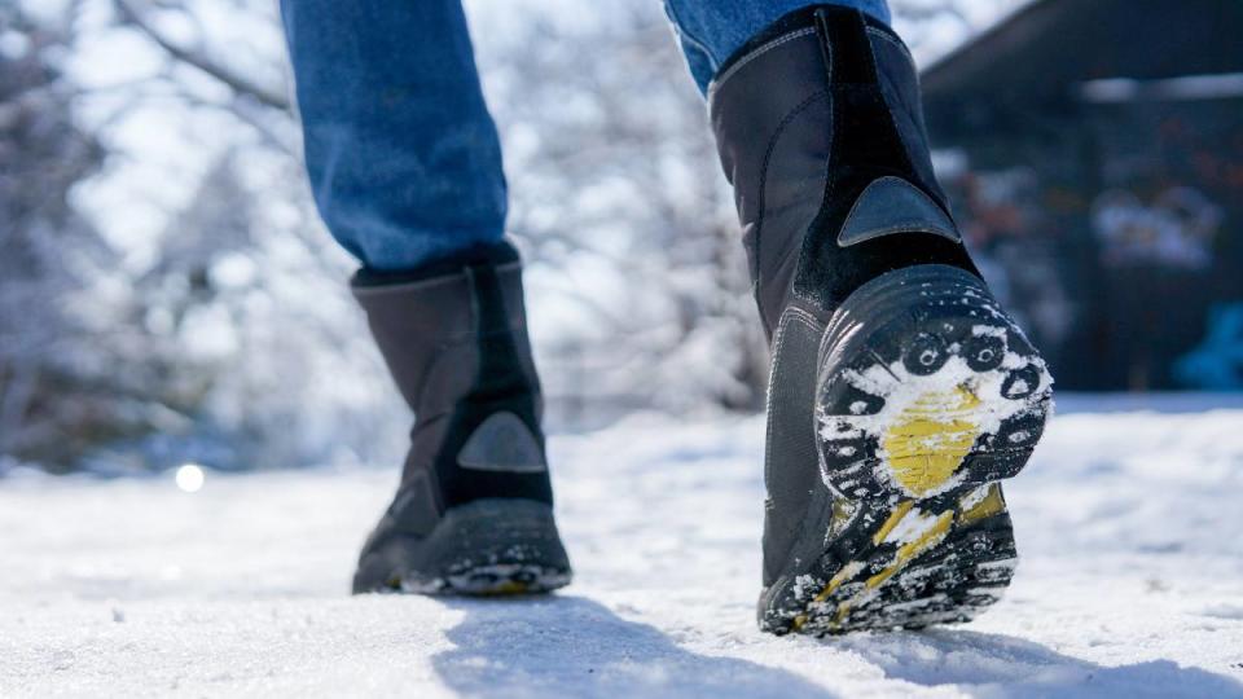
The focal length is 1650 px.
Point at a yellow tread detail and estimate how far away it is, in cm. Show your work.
Pixel: (932, 439)
Opposite edges: (899, 483), (969, 390)
Size in pixels = sqrt((969 - 899)**2 + (483 - 390)**2) = 116 px
Physical size ~ 5.2 cm
Depth = focal length * physical size / size in pixels = 1650 * 5.2 / 116 = 74.0 cm
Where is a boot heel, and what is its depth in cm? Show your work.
Pixel: (925, 387)
Opposite edges: (821, 475), (1010, 320)
Size in pixels = sqrt((1010 - 821)**2 + (475 - 320)**2) = 244 px
Physical size ~ 10.8 cm
Depth = focal length * physical size / size in pixels = 1650 * 10.8 / 244 = 73.0 cm
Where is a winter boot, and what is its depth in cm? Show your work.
Pixel: (870, 338)
Opposite edges: (813, 12), (917, 623)
Size in pixels = sqrt((917 - 813)**2 + (623 - 12)**2) = 620 px
Physical size ~ 29.5 cm
Depth = focal length * physical size / size in pixels = 1650 * 29.5 / 620 = 78.5 cm
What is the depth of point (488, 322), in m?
1.048
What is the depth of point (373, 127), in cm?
101.5
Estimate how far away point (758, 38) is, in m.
0.841
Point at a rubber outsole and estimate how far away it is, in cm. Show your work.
Pixel: (912, 457)
Opposite edges: (865, 628), (963, 273)
Size in pixels = sqrt((963 - 865)**2 + (628 - 273)**2) = 368 px
Physical size ~ 16.6 cm
Depth = focal length * physical size / size in pixels = 1650 * 16.6 / 368 = 74.4 cm
